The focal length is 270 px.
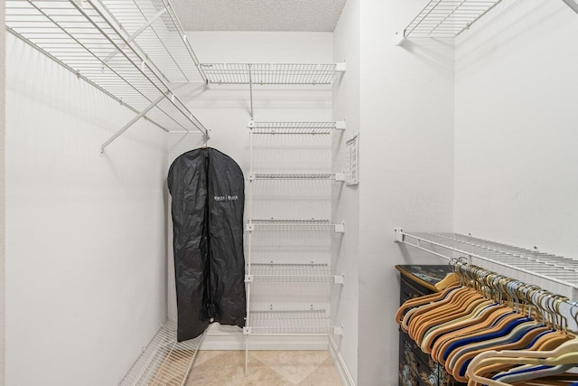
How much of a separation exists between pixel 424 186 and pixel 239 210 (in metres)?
1.36

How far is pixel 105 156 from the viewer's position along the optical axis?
1377 mm

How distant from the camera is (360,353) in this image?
5.34 feet

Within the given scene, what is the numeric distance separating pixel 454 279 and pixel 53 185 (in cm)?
172

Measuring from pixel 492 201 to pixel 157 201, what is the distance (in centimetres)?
217

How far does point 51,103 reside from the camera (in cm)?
102

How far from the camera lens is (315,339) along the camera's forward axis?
2.33m

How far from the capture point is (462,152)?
158 centimetres

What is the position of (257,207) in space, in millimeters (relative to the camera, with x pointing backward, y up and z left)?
(-2359, -127, 273)

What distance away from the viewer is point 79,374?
3.85 feet

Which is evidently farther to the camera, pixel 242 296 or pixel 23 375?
pixel 242 296

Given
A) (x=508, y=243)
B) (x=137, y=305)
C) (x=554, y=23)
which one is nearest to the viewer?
(x=554, y=23)

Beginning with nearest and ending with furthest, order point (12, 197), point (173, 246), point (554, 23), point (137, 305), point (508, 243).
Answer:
point (12, 197) < point (554, 23) < point (508, 243) < point (137, 305) < point (173, 246)

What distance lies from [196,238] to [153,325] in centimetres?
71

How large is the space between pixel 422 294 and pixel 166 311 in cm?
201

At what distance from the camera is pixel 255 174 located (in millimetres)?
2121

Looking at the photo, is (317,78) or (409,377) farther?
(317,78)

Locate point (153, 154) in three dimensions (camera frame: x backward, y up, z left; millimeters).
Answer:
(-2023, 292, 1015)

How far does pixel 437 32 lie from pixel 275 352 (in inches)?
104

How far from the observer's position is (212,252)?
2162 millimetres

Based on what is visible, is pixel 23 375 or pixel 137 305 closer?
pixel 23 375

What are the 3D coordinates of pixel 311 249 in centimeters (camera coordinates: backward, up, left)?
(-236, -49, -19)

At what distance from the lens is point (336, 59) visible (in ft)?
7.36
